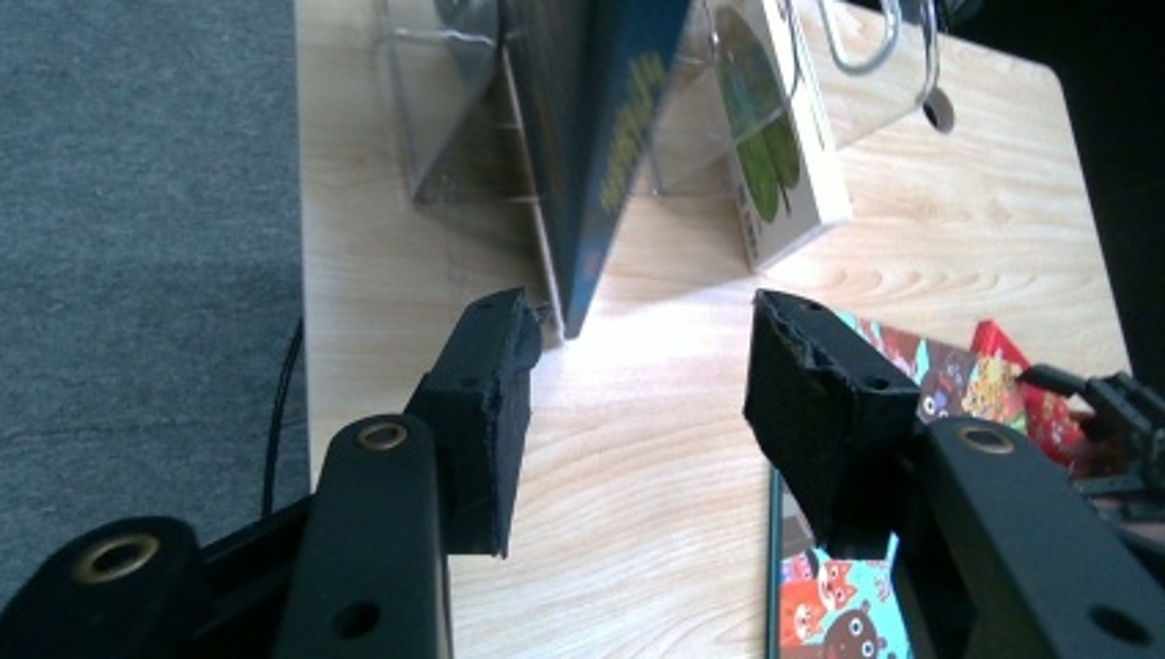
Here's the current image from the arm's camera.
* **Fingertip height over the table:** 21 cm.
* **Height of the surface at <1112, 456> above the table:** 6 cm.
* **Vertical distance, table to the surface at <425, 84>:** 0 cm.
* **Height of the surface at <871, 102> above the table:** 11 cm.
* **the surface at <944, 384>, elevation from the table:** 2 cm.
